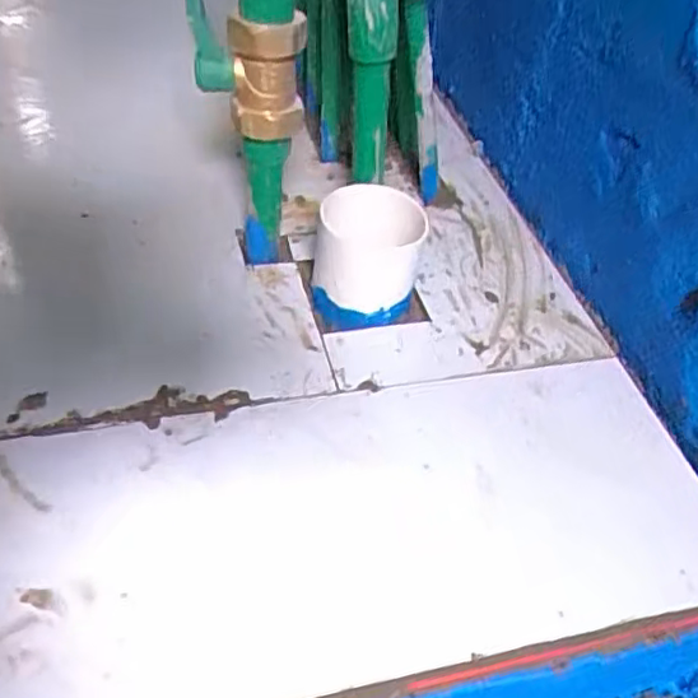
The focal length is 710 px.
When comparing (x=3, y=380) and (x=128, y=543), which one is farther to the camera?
(x=3, y=380)

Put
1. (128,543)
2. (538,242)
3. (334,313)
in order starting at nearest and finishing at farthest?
(128,543) → (334,313) → (538,242)

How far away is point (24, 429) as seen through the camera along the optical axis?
0.43m

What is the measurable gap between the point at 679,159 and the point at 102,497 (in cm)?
40.3

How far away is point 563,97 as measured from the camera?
1.898 ft

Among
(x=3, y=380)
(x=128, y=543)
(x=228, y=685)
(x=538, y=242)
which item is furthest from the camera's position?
(x=538, y=242)

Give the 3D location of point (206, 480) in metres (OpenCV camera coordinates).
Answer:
(-0.083, 0.077, 0.416)

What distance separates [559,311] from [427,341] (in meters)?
0.11

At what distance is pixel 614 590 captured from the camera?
0.39m

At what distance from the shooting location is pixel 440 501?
0.42 meters

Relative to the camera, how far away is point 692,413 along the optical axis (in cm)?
46.4

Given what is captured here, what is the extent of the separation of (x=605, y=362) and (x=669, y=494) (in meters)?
0.11

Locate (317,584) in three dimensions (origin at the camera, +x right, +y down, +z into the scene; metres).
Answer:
(-0.017, 0.126, 0.381)

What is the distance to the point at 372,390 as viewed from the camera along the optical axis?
0.47m

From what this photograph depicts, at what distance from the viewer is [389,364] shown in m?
0.49

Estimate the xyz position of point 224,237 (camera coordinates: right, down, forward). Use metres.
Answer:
(-0.098, -0.088, 0.561)

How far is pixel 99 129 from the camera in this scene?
3.843 feet

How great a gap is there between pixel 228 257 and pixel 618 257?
29.1 centimetres

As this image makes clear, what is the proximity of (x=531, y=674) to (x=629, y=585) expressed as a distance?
0.07 m

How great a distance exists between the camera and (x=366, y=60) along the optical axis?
483 millimetres

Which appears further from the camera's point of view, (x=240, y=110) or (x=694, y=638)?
(x=240, y=110)

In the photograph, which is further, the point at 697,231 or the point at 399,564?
the point at 697,231

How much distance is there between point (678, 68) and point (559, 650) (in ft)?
1.16
